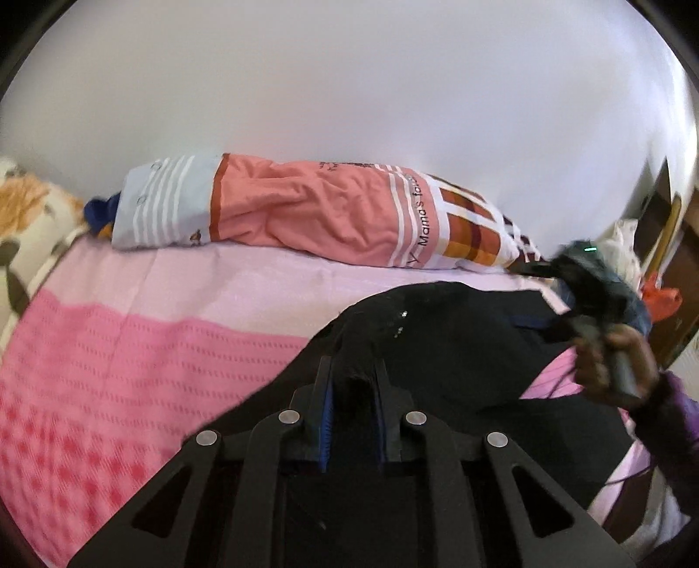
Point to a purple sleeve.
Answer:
[673,420]

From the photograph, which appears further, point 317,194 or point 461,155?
point 461,155

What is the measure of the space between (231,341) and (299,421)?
20.0cm

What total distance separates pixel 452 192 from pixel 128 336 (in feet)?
1.788

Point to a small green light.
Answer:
(591, 249)

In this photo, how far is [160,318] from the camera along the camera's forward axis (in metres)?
0.230

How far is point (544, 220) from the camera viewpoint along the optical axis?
70.1 centimetres

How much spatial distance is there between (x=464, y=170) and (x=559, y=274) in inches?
14.86

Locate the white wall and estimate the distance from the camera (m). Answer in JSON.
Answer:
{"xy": [350, 88], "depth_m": 0.364}

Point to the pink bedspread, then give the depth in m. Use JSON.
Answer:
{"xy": [131, 350], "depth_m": 0.192}

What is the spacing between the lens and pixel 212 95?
31.0cm

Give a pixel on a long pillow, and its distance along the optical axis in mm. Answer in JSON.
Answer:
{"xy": [306, 210], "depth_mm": 360}

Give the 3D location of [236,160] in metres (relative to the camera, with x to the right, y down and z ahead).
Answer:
(-0.189, -0.224, 0.377)

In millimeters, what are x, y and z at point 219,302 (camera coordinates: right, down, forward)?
(-145, 8, 276)

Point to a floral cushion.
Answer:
[26, 227]

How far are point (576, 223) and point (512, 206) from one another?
44.4 centimetres

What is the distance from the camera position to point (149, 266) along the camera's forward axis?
0.269m

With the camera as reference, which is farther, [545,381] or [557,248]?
[557,248]

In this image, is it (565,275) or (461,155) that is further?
(461,155)

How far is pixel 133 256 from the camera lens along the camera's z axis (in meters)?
0.270

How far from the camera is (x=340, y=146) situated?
1.444ft

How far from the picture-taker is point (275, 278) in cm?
33.5

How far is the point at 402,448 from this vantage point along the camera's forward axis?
0.221ft
